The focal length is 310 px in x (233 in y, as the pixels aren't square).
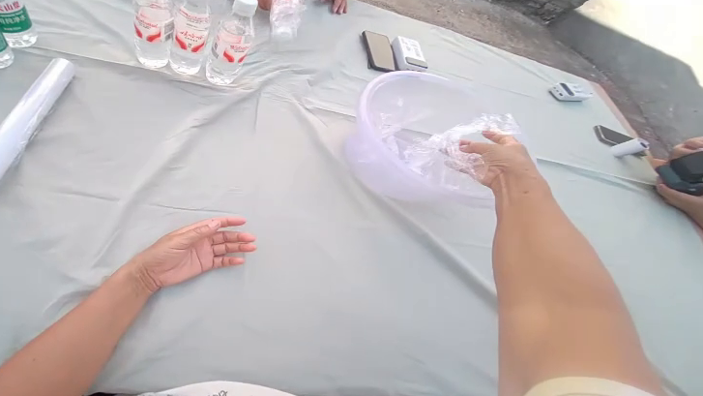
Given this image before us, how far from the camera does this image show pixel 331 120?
64.1 cm

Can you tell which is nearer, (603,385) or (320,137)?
(603,385)

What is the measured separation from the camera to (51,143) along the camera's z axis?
0.311 metres

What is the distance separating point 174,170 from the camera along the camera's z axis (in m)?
0.398

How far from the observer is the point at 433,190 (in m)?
0.657

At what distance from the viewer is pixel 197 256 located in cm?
35.2

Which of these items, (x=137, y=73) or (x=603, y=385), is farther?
(x=137, y=73)

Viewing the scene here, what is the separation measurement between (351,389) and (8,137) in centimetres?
60.9

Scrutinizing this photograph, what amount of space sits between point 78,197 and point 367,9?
1.040 metres

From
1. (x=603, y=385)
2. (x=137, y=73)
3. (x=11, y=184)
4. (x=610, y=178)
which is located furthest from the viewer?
(x=610, y=178)

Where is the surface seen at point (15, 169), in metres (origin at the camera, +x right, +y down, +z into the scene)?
(-0.404, -0.047, 0.269)

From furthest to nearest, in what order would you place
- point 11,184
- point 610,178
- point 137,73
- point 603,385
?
point 610,178, point 137,73, point 11,184, point 603,385

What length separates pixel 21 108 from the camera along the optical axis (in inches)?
11.35

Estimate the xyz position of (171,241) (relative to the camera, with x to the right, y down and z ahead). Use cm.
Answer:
(-19.9, 6.7, 30.8)

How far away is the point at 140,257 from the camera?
297 mm

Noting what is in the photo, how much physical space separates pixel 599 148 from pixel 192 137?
3.992 feet

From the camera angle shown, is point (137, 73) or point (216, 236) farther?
point (137, 73)

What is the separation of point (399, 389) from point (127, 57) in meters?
0.794

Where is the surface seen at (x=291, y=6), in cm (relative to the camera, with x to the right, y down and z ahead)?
(-11.9, -50.7, 61.5)

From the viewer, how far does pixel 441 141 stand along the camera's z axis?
593 mm

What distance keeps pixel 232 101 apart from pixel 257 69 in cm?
14.3

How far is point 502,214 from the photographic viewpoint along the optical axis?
0.467 m

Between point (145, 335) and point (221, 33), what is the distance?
1.823ft
